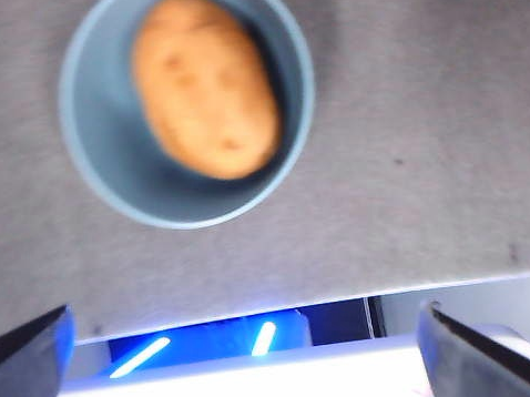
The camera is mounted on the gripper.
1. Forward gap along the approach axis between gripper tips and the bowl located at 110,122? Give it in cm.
Roughly 15.2 cm
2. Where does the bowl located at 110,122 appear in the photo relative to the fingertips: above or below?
Above
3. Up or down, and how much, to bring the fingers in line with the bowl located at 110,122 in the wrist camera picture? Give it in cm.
Up: 2.6 cm
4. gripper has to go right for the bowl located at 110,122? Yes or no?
No
